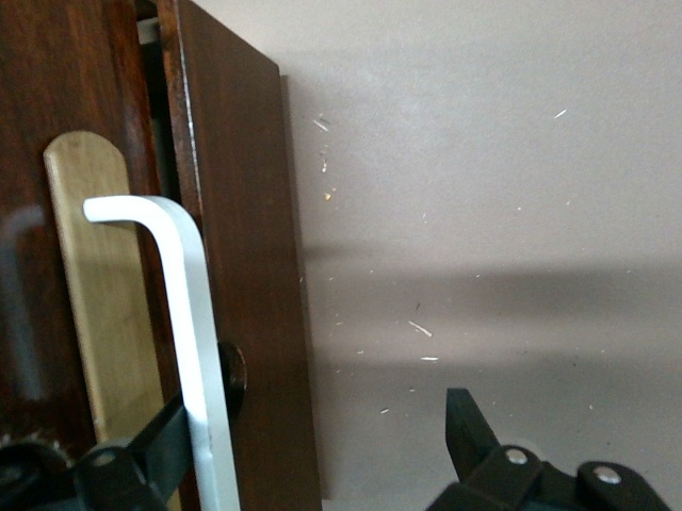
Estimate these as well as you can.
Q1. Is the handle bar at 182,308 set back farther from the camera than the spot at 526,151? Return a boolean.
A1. False

